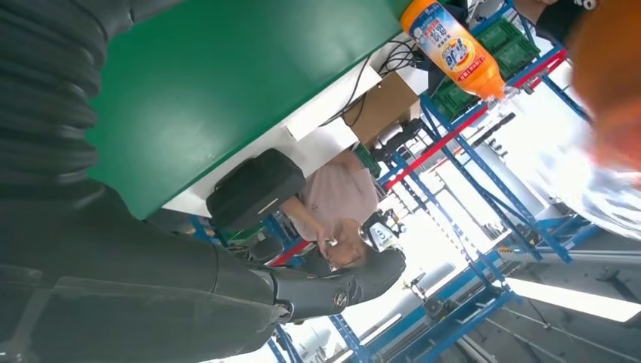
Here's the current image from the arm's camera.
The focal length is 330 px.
1. What depth does the camera see the point at column 223, row 209 at?
888 millimetres
2. In this picture, how far from the camera is the point at column 230, row 190?
881 millimetres
3. How far from the camera would you say the point at column 451, row 31 is?
655 millimetres
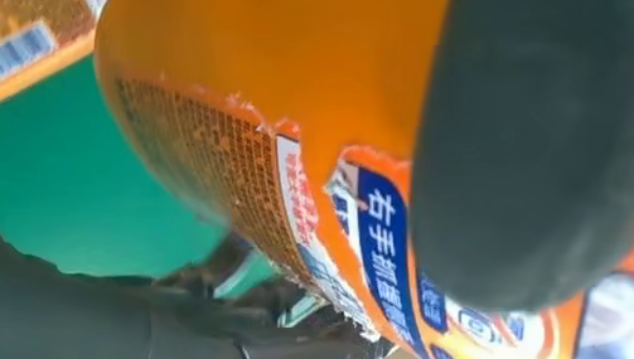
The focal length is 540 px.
4. What depth does the camera see the point at column 61, row 22 at?
231 millimetres
5. In this picture, how far from the camera is the point at column 103, row 257?
451 millimetres
6. How far from the camera would you say the point at column 130, row 180 is?
415 millimetres
